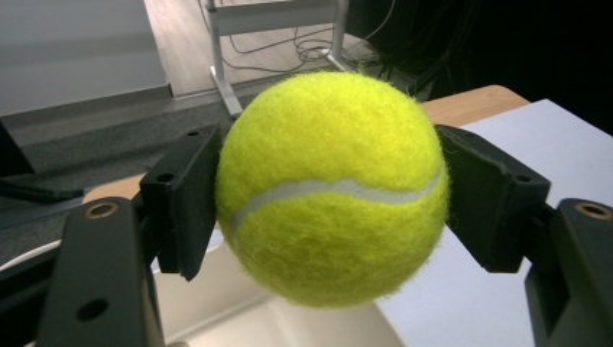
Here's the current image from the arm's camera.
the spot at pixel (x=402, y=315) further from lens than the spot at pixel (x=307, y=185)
yes
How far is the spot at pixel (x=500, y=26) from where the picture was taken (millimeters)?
1348 mm
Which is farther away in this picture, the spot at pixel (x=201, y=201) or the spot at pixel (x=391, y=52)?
the spot at pixel (x=391, y=52)
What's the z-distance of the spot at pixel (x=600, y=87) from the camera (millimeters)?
1102 mm
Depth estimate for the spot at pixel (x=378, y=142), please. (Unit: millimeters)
75 mm
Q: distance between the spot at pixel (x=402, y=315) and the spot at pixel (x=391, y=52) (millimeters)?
1910 mm
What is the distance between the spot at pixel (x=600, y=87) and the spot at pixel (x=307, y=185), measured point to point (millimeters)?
1494 mm
